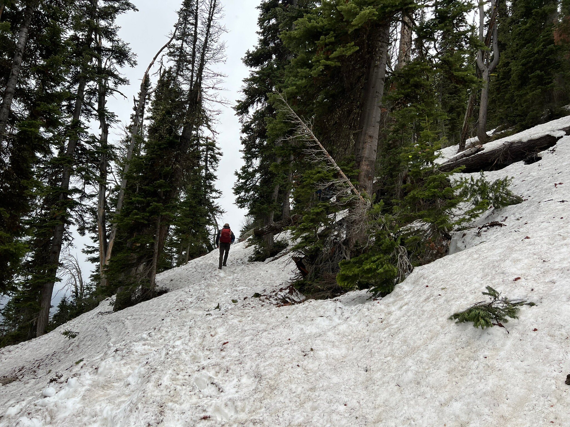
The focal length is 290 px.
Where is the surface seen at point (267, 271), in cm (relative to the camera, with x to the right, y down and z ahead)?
(-73, 236, 1158)

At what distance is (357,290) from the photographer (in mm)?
6766

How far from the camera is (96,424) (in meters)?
4.00

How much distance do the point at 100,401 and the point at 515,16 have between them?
29435 mm

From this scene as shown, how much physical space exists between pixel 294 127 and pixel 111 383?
709 cm

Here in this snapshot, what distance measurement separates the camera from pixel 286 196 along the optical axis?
15336 mm

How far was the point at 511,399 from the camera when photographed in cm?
270

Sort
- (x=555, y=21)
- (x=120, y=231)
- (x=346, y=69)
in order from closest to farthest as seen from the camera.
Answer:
(x=346, y=69) → (x=120, y=231) → (x=555, y=21)

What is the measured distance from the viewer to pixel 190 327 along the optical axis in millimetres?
6477

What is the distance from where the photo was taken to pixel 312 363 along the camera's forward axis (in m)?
4.41

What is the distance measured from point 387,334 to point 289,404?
1.82 meters

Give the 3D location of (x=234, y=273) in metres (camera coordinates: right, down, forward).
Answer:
(-2.21, 2.59, 12.44)

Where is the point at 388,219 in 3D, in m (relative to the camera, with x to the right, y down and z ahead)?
(2.19, 0.13, 6.05)

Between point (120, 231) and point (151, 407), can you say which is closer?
point (151, 407)

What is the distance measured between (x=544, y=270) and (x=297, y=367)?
389 cm

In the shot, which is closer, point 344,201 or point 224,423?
point 224,423

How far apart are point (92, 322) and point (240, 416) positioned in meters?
10.5

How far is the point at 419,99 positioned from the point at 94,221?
17.3 meters

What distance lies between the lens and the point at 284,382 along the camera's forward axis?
4160 mm

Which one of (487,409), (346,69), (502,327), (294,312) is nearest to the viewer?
(487,409)

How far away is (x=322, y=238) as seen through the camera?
805 centimetres

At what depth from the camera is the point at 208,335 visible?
19.3 ft

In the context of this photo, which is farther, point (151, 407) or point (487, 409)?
point (151, 407)
